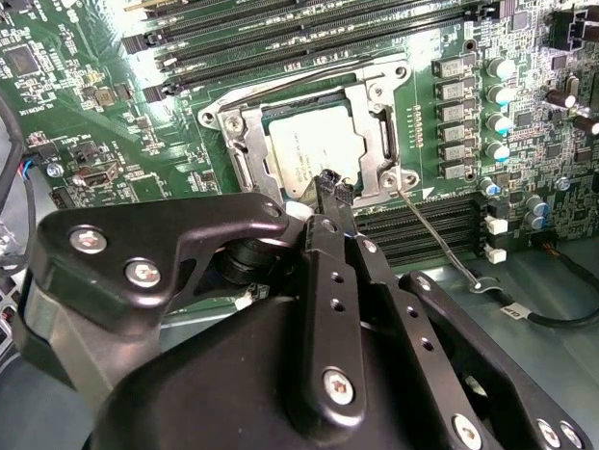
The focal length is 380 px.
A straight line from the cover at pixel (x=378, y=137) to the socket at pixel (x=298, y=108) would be 0.041 meters long.
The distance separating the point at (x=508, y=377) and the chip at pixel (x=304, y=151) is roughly 0.129 meters.
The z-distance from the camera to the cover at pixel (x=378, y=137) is 0.184 meters.
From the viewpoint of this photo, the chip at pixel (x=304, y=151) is 0.186 meters away.
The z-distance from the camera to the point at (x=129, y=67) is 0.172 meters.
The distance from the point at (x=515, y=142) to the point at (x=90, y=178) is 0.216 meters.
